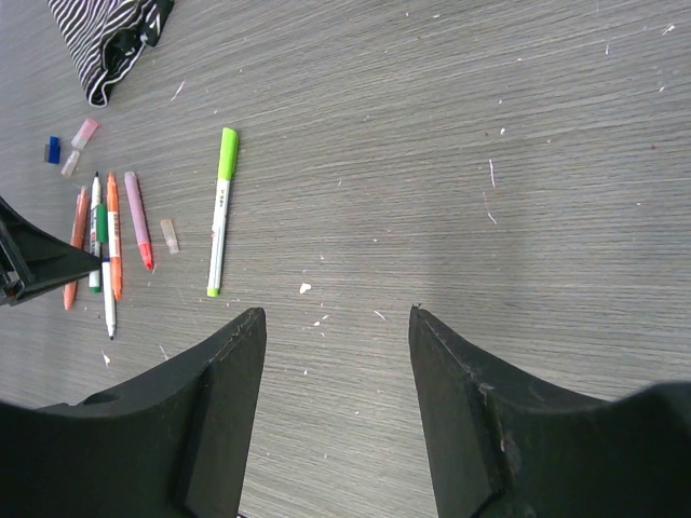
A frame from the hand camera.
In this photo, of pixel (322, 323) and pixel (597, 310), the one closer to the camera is pixel (597, 310).
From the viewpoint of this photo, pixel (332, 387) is 30 centimeters away.
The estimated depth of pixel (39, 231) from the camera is 41 centimeters.
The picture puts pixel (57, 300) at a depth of 52 centimeters.
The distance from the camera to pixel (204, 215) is 38 centimeters.
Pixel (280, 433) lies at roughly 33 centimeters from the camera.
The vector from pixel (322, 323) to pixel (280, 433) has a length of 10 centimeters.
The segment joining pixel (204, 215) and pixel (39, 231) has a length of 18 centimeters.
